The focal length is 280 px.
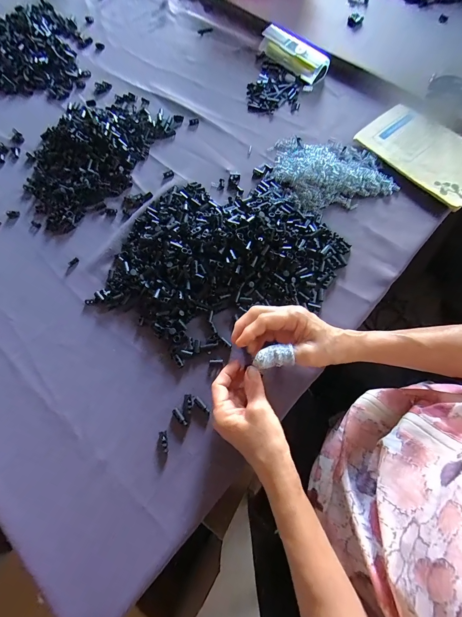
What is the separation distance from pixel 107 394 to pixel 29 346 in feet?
0.46

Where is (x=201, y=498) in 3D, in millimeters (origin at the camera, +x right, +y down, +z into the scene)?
(-35, 222, 322)

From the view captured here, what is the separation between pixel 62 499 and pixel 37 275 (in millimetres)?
311

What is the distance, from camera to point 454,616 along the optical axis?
6.35 inches

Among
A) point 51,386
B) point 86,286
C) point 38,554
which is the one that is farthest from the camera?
point 86,286

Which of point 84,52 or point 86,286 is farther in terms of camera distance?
point 84,52

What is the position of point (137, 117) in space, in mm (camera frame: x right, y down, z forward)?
(-178, -363, 524)

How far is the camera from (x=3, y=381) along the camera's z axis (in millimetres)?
375

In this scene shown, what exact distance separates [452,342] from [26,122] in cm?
80.9

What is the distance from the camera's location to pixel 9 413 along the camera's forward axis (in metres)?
0.35

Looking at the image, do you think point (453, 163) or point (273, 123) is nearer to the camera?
point (453, 163)

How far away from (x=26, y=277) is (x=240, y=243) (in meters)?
0.34

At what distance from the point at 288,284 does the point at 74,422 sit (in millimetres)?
335

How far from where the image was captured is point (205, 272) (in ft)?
1.26

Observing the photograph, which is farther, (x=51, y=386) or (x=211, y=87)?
(x=211, y=87)

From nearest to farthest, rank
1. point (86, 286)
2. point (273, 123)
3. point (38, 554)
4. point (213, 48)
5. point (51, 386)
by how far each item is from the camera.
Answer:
1. point (38, 554)
2. point (51, 386)
3. point (86, 286)
4. point (273, 123)
5. point (213, 48)

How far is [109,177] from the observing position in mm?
473

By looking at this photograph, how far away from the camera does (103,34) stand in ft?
2.13

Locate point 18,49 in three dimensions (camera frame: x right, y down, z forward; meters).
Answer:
(-0.470, -0.572, 0.609)

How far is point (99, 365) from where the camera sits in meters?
0.38

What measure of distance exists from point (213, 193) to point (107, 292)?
0.24 metres

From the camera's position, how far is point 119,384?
370 mm

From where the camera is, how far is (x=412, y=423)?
0.29 metres
